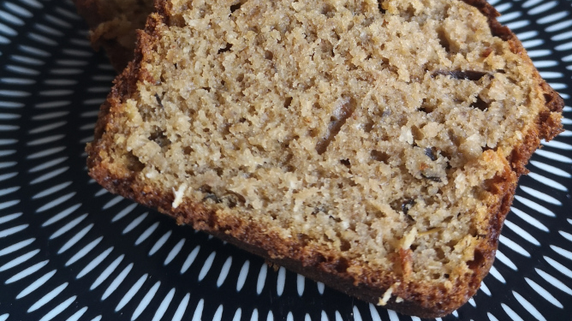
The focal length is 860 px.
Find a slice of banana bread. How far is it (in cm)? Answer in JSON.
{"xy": [327, 109], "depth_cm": 19.7}
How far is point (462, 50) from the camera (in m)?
0.212
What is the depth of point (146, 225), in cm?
20.9
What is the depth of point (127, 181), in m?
0.193
